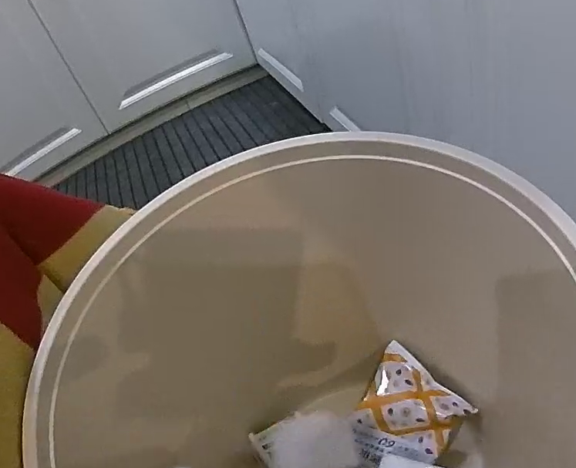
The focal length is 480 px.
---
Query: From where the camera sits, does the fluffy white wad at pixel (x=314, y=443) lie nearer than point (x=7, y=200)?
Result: Nope.
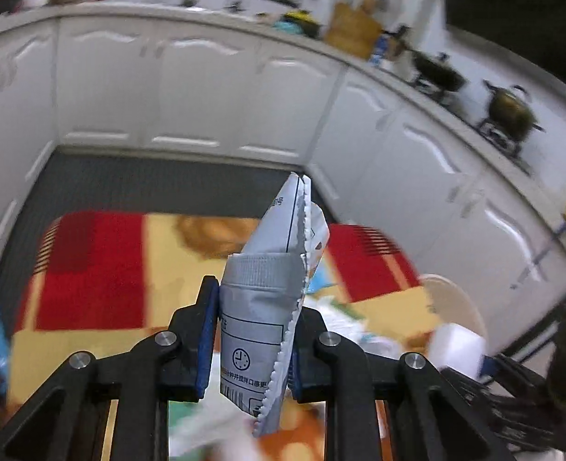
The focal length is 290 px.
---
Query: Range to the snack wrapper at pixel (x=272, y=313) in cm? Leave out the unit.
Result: 9.0
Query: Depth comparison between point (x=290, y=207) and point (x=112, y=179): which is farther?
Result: point (x=112, y=179)
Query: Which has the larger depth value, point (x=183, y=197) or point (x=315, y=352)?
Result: point (x=183, y=197)
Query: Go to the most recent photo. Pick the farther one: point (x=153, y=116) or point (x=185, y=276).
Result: point (x=153, y=116)
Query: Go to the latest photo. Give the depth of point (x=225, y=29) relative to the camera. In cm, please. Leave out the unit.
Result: 97.0
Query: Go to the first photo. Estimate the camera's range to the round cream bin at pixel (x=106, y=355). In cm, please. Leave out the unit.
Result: 24.5
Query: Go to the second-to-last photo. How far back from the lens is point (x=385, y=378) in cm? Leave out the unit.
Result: 35.1
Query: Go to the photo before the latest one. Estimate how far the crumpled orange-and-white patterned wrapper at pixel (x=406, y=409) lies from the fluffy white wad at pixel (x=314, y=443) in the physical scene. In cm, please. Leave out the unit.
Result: 8.1
